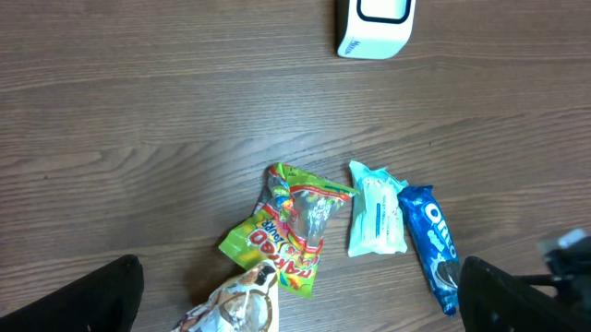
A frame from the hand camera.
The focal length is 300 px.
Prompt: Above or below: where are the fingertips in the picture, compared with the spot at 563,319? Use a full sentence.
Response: The fingertips appear above the spot at 563,319 in the picture.

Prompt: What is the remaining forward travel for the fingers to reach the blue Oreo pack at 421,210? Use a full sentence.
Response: To be level with the blue Oreo pack at 421,210, the gripper must still advance 27 cm.

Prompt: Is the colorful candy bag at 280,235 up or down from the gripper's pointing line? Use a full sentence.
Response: For pointing at the colorful candy bag at 280,235, the required vertical shift in the gripper's own frame is down.

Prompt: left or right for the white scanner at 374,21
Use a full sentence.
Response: To reach the white scanner at 374,21, the hand has to go right.

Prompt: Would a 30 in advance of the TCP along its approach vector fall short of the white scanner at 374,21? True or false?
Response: False

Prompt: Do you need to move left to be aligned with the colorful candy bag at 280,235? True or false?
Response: True

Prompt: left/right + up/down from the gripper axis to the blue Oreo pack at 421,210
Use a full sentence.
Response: Aligning the claw with the blue Oreo pack at 421,210 in the gripper's frame takes 17 cm to the right and 16 cm down.

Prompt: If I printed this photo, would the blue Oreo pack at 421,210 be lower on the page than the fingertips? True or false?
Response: False.

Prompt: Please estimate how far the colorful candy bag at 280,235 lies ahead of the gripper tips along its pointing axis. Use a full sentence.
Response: The remaining forward travel before the fingers are even with the colorful candy bag at 280,235 is 22 cm.

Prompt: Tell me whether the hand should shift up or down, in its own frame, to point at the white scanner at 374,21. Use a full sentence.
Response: For pointing at the white scanner at 374,21, the required vertical shift in the tool frame is up.

